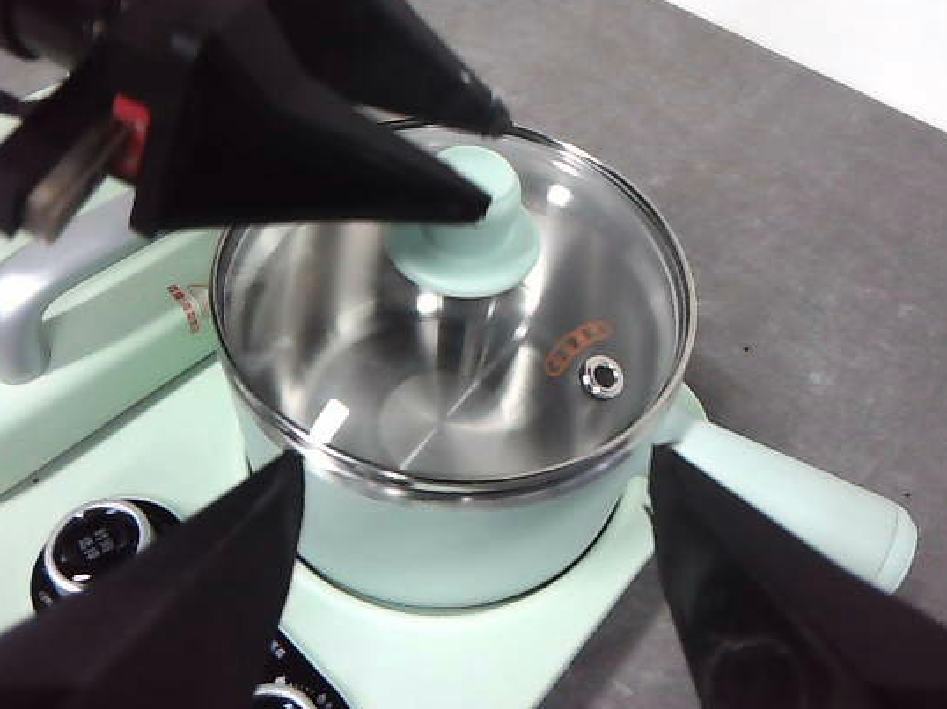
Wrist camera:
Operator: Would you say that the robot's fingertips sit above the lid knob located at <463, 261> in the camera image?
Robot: No.
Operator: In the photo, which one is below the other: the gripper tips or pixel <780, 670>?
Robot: In the photo, pixel <780, 670> is below the gripper tips.
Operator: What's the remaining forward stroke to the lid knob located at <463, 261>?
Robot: Projected onto the approach axis, the distance from the fingertips to the lid knob located at <463, 261> comes to 12 cm.
